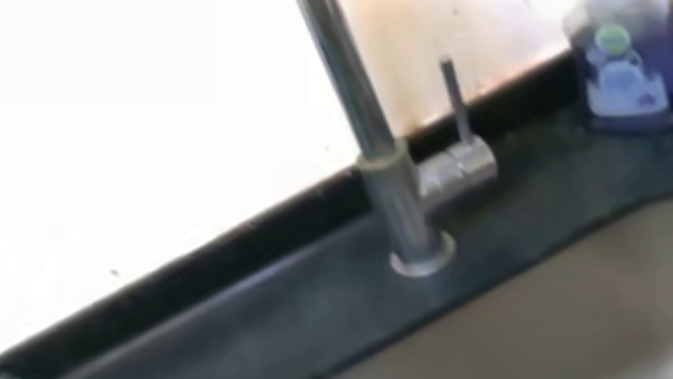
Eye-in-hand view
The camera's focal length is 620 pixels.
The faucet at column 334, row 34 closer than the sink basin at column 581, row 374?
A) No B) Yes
B) Yes
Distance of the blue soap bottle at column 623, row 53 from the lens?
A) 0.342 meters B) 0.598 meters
A) 0.342 meters
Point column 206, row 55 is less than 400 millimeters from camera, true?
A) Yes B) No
A) Yes
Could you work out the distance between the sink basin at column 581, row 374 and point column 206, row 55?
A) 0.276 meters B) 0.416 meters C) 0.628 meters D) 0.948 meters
A) 0.276 meters
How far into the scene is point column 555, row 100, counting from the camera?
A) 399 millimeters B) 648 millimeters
A) 399 millimeters
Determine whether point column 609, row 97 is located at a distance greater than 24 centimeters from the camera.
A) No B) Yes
B) Yes
